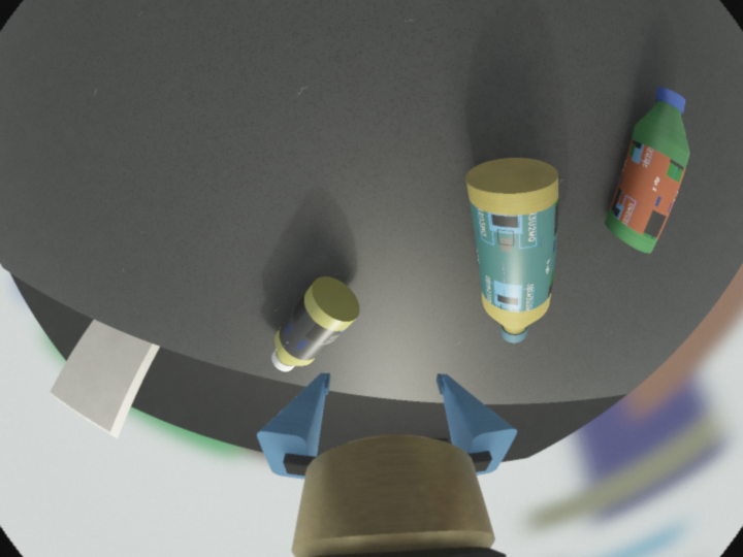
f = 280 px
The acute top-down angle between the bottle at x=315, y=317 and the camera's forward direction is 36 deg.
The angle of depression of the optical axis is 51 deg.
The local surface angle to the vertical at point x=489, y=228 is 33 deg.
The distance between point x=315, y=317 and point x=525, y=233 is 177 mm.
